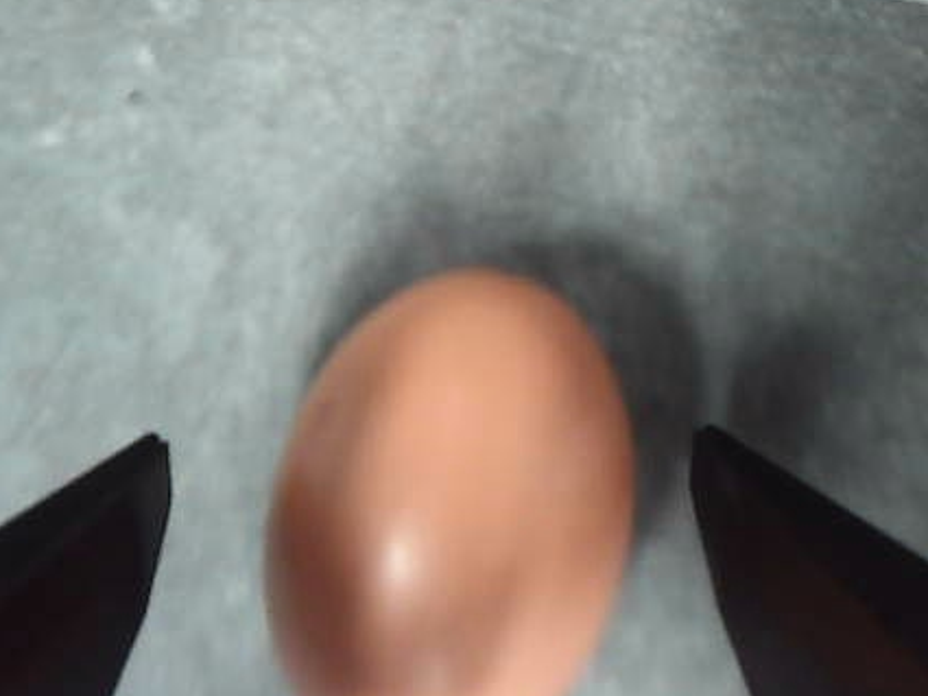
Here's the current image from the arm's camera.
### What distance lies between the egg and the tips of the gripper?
1.7cm

